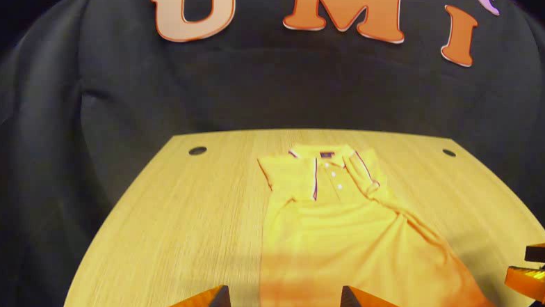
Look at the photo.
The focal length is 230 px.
Length of the straight line joining the orange-yellow polo shirt at column 341, row 247 and the wooden table at column 174, row 233? -> 29.7 cm.
Along the viewing direction, how far away is the wooden table at column 174, row 233? -> 35.7 cm.
distance from camera to the orange-yellow polo shirt at column 341, row 247? -> 30.8 cm.
